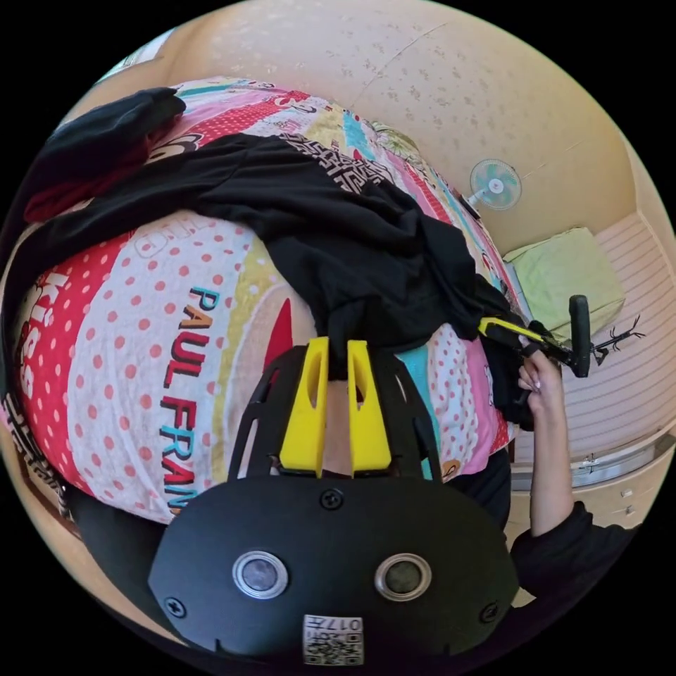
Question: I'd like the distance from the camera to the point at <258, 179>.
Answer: 188mm.

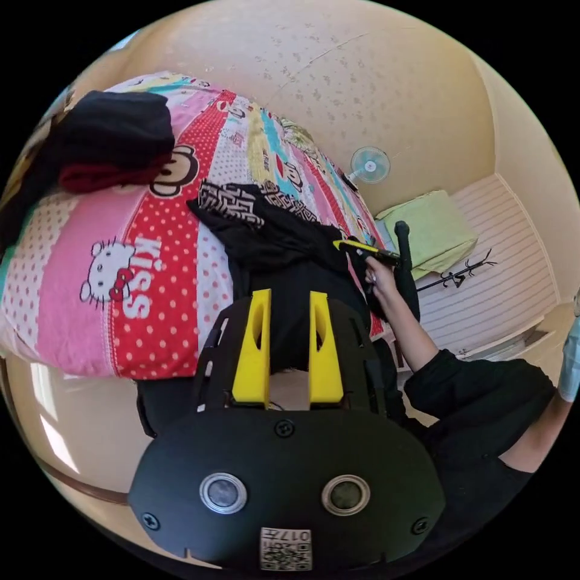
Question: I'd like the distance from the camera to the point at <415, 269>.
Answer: 2177mm.

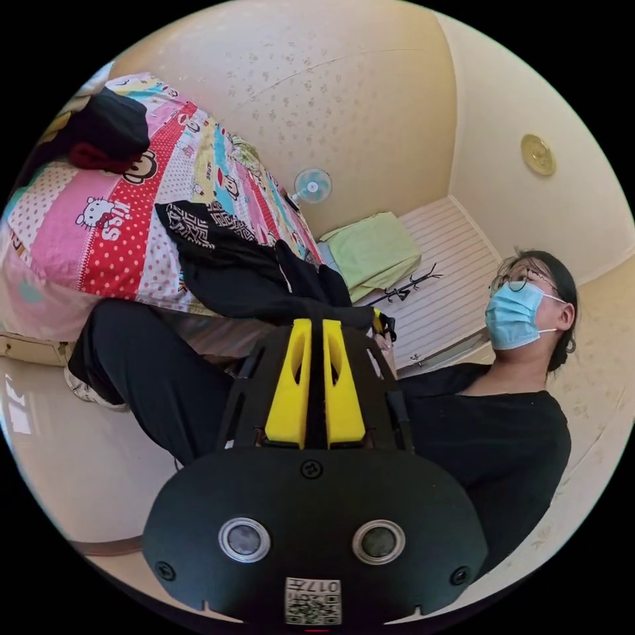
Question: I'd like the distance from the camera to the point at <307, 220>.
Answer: 2568mm.

